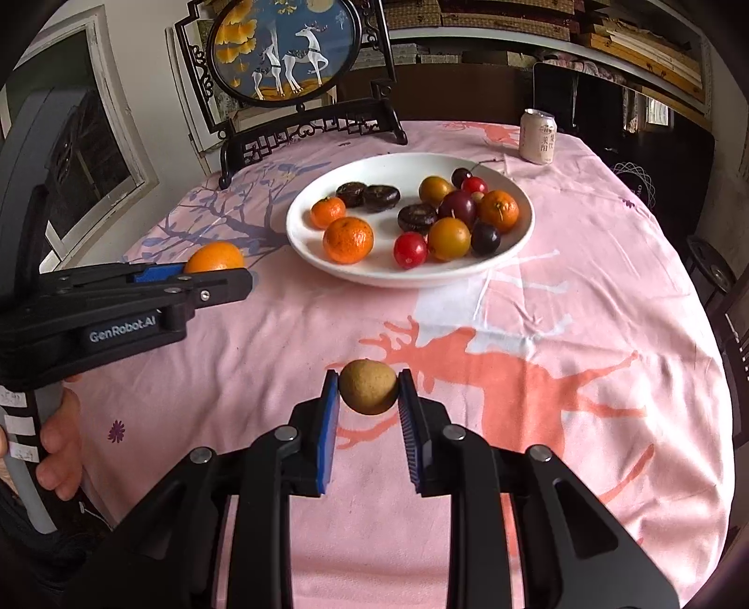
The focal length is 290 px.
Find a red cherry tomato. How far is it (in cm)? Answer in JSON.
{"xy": [409, 250], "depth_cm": 22.7}
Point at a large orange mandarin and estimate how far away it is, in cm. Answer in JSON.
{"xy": [349, 237], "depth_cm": 23.6}
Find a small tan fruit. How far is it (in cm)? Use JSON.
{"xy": [368, 385], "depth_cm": 10.9}
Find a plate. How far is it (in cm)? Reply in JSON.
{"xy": [404, 170], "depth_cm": 35.8}
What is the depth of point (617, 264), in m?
0.212
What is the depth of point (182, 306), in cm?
8.8
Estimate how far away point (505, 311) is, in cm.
20.8
